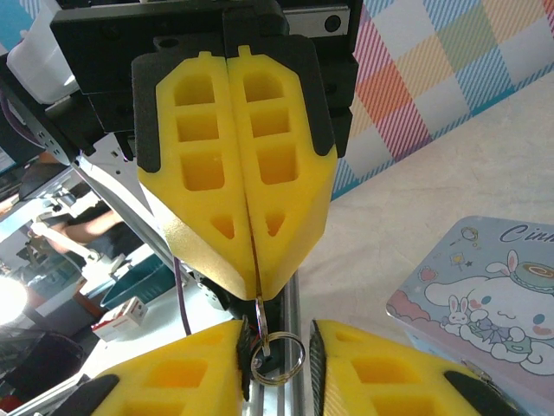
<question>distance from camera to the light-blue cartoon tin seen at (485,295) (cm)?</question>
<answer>Its depth is about 24.8cm.</answer>
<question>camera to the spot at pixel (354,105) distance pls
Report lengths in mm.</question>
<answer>The camera is 686mm from the spot at pixel (354,105).</answer>
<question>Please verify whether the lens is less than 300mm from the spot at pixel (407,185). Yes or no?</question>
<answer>No.</answer>
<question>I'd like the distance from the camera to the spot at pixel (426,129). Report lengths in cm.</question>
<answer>Roughly 70.1cm from the viewpoint.</answer>
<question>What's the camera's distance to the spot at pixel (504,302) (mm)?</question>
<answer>It's about 236mm away.</answer>
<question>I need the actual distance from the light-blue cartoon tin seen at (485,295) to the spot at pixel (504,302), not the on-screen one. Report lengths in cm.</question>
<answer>I'd say 1.4cm.</answer>
